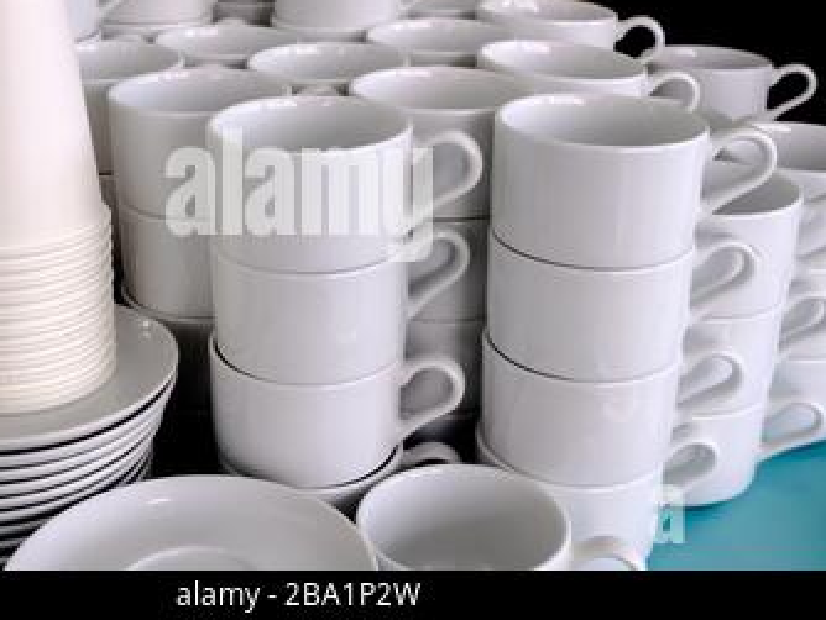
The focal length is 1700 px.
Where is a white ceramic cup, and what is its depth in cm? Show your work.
Position in the image: (476, 524)
Endpoints: (357, 510), (641, 554)
Size in the image = √((641 - 357)² + (554 - 510)²) = 287 px
Physical size ≈ 12.9 cm
Depth = focal length × physical size / size in the image = 1700 × 12.9 / 287 = 76.4 cm
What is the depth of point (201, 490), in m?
0.741
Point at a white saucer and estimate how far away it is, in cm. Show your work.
Position in the image: (196, 529)
Endpoints: (18, 549), (357, 529)
Size in the image = √((357 - 18)² + (549 - 529)²) = 340 px
Physical size ≈ 14.5 cm
Depth = focal length × physical size / size in the image = 1700 × 14.5 / 340 = 72.5 cm
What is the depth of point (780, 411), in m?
0.894
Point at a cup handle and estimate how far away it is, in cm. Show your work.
Position in the image: (461, 184)
Endpoints: (414, 228), (466, 134)
Size in the image = √((466 - 414)² + (228 - 134)²) = 107 px
Physical size ≈ 4.8 cm
Depth = focal length × physical size / size in the image = 1700 × 4.8 / 107 = 76.3 cm
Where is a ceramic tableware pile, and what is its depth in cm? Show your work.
Position in the image: (609, 297)
Endpoints: (584, 534), (624, 100)
Size in the image = √((624 - 584)² + (534 - 100)²) = 436 px
Physical size ≈ 19.4 cm
Depth = focal length × physical size / size in the image = 1700 × 19.4 / 436 = 75.6 cm
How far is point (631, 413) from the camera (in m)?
0.764
